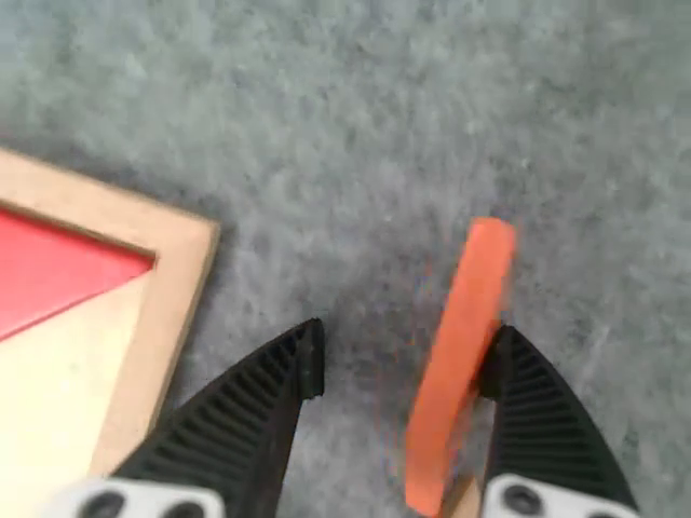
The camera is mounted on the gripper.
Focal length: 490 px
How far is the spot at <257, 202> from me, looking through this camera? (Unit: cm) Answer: 11.8 cm
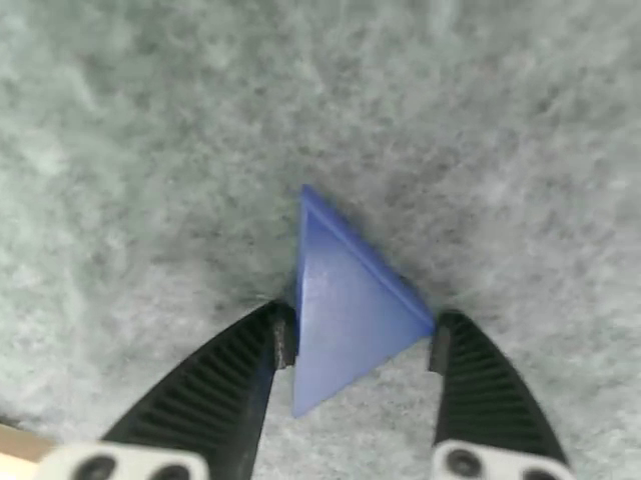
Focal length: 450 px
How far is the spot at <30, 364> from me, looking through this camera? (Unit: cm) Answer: 12.7 cm
